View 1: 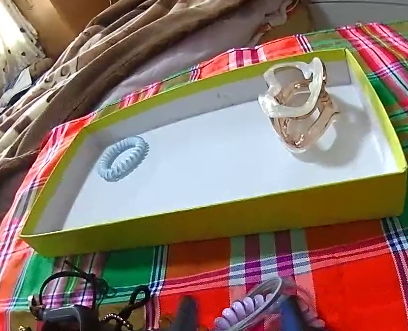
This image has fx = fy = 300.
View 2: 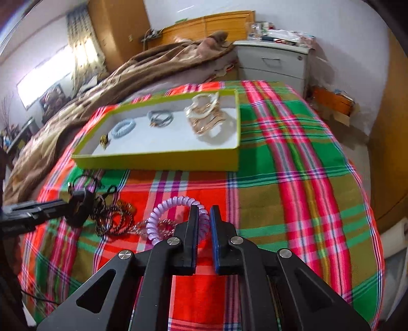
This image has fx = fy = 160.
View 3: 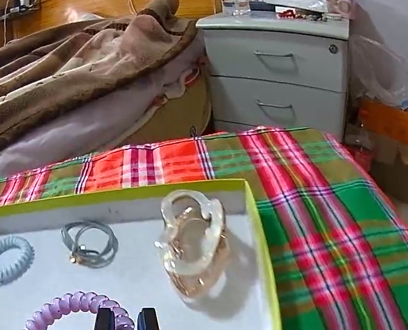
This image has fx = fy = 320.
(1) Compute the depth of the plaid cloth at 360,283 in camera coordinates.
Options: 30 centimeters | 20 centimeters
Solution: 20 centimeters
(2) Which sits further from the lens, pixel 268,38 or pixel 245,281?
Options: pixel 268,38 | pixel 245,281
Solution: pixel 268,38
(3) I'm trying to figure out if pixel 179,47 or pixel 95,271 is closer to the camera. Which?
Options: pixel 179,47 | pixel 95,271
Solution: pixel 95,271
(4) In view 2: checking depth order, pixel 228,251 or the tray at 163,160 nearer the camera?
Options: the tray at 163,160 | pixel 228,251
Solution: pixel 228,251
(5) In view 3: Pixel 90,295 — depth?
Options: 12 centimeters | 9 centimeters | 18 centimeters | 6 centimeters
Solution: 12 centimeters
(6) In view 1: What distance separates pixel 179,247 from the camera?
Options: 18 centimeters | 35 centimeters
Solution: 18 centimeters
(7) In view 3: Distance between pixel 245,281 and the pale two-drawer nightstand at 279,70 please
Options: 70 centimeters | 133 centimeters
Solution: 70 centimeters
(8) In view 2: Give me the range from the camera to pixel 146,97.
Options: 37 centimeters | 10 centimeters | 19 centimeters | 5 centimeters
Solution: 37 centimeters
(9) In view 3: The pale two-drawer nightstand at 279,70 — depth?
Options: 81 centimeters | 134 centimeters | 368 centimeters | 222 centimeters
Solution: 81 centimeters
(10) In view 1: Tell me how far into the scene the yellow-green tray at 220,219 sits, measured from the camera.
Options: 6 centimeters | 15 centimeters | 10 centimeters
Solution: 15 centimeters
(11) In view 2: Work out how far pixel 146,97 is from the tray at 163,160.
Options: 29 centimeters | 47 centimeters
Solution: 29 centimeters
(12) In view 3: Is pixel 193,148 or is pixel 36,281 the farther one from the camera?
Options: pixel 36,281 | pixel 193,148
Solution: pixel 193,148
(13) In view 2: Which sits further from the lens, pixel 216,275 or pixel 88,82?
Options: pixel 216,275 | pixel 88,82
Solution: pixel 88,82
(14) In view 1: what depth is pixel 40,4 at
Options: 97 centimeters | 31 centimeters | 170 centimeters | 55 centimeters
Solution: 170 centimeters
